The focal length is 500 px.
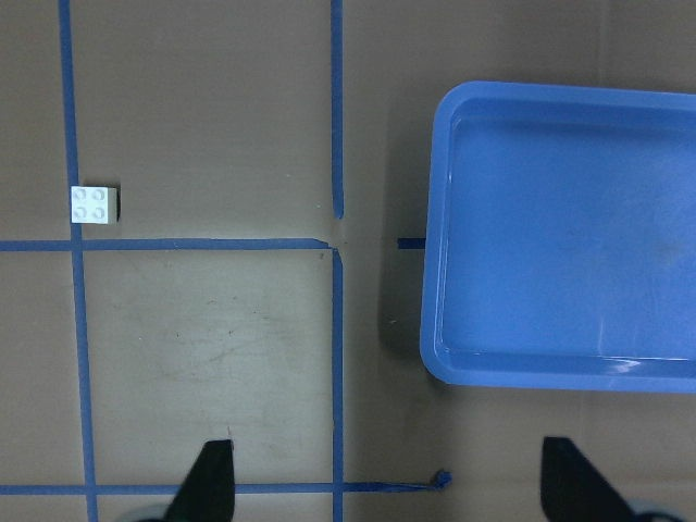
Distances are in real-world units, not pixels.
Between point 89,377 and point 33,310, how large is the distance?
0.270 feet

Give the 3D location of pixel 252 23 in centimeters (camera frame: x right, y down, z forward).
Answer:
(-8.9, -21.2, 45.0)

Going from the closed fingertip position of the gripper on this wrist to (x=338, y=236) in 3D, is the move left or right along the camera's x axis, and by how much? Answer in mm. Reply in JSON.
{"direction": "left", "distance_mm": 25}

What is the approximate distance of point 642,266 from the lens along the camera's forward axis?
1.559 ft

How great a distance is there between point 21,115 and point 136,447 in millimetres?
328

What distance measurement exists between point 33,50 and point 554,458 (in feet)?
1.71

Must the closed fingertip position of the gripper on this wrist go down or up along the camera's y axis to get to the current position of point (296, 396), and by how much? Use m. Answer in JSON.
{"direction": "down", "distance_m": 0.073}

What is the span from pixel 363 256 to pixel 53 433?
13.62 inches

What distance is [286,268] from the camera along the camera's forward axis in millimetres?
473

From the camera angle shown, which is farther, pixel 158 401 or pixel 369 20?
pixel 158 401

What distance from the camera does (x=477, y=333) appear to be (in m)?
0.48

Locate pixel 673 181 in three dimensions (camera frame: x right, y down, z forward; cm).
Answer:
(29.9, -7.4, 46.7)

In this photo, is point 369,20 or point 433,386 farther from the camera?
point 433,386

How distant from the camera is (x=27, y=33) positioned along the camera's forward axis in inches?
17.59

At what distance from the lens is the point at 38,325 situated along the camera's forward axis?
474mm

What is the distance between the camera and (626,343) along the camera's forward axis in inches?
19.04

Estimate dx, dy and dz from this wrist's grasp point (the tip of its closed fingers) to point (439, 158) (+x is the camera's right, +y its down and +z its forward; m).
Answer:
(0.063, -0.146, 0.272)

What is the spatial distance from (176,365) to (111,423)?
87 millimetres

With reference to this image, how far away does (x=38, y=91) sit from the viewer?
0.45 m

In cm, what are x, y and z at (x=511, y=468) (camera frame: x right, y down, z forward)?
(15.7, 20.6, 49.7)

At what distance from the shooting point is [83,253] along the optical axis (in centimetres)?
46.8

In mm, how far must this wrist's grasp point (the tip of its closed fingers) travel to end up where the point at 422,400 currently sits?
342

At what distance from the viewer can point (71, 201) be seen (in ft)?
1.52

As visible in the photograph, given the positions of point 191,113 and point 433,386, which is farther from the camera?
point 433,386

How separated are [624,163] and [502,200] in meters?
0.12
